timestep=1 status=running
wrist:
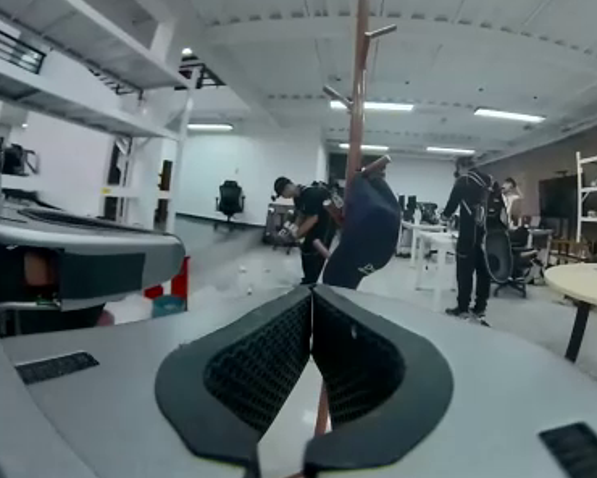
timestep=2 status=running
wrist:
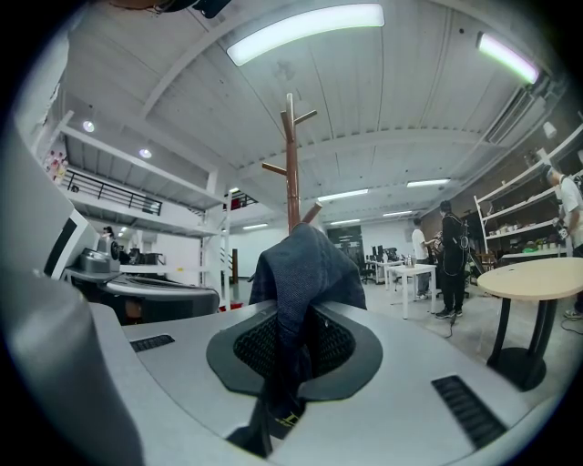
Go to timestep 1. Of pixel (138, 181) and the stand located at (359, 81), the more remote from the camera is pixel (138, 181).
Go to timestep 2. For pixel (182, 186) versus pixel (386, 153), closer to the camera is pixel (182, 186).
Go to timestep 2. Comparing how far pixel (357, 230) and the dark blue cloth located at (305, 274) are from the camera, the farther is pixel (357, 230).
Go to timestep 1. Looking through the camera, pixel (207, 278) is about 3.1 meters away.
